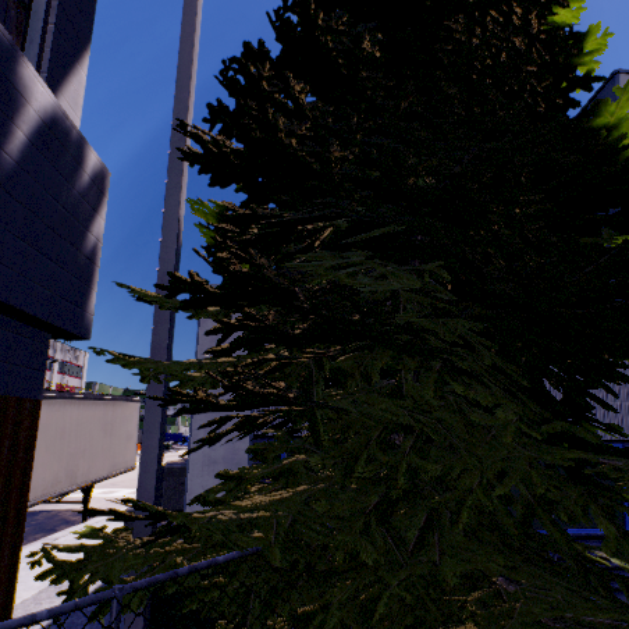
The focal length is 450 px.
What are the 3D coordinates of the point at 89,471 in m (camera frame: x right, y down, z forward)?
(-6.91, 4.93, 14.01)

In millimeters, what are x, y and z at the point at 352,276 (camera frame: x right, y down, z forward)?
(321, -289, 3624)

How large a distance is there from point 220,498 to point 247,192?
3266 millimetres

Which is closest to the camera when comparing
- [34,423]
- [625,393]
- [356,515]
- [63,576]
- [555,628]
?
[555,628]

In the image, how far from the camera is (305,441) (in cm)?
423

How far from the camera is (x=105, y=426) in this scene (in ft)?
49.5

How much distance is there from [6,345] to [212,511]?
174 cm

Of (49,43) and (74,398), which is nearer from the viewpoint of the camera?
(49,43)

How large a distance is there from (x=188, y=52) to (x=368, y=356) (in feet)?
14.5

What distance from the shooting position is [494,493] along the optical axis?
2487 millimetres

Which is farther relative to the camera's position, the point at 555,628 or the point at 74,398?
the point at 74,398

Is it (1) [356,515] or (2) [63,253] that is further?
(2) [63,253]

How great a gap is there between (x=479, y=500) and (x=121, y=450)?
16.5 m

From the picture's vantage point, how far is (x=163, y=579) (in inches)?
76.5

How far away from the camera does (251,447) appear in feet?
15.2

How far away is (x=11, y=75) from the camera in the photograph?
288 cm

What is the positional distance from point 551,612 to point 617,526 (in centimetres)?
166

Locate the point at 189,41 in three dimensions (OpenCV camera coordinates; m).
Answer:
(-1.47, -3.25, 5.86)

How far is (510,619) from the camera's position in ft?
6.26

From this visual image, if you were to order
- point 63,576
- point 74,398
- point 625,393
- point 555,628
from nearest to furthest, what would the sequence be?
1. point 555,628
2. point 63,576
3. point 625,393
4. point 74,398

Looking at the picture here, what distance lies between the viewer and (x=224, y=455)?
23.1ft

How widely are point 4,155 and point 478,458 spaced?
342 cm

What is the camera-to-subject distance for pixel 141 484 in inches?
175
